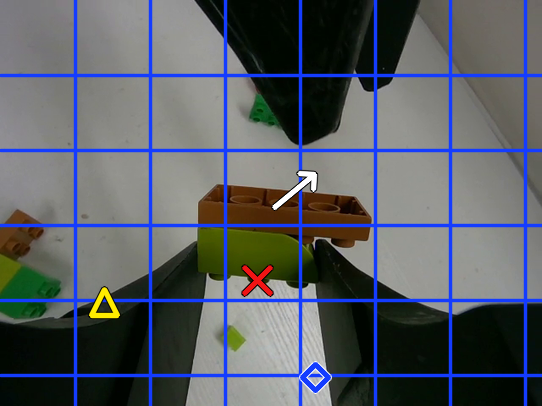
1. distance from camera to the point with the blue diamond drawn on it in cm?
Somewhere near 29.2 cm.
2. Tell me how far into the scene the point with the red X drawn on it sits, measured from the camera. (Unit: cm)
Roughly 13.4 cm.
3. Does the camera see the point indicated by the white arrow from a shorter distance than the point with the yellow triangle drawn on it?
nope
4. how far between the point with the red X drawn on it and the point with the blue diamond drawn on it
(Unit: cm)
Just about 20.4 cm.
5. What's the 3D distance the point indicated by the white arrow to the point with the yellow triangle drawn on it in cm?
It's about 29.0 cm.
